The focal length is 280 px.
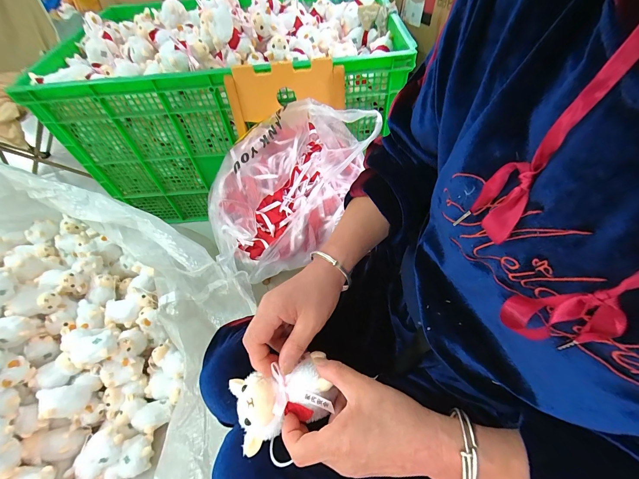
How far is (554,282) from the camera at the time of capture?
19.6 centimetres

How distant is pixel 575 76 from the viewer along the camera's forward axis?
16.5cm

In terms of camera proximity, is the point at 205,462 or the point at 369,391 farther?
the point at 205,462

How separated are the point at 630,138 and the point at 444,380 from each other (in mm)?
294

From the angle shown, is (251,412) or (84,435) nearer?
(251,412)

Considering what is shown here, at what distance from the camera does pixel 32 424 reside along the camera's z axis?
0.599 meters

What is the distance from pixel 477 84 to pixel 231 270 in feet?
1.782

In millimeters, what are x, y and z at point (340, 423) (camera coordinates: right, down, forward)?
(18, 164, 254)

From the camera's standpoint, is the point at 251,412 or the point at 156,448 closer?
the point at 251,412

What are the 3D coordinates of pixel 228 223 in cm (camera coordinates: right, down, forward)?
(-22.4, -3.9, 69.8)

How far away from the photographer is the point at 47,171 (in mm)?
1322

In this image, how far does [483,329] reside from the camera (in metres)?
0.293

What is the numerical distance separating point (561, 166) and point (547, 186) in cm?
1.5

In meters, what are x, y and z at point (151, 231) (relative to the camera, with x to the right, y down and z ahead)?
(-0.378, -0.018, 0.643)

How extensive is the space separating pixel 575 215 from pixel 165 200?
43.33 inches

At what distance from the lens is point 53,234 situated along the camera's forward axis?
0.887m

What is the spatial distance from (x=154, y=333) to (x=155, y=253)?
247mm

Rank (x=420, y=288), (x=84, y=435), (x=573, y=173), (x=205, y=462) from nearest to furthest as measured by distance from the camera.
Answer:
(x=573, y=173) < (x=420, y=288) < (x=205, y=462) < (x=84, y=435)

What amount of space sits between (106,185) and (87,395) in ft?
2.088

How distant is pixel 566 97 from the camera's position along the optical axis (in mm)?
170

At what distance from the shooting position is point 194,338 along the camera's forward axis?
67.2 cm

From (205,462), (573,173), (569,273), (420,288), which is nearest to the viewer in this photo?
(573,173)

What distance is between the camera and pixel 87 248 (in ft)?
2.725
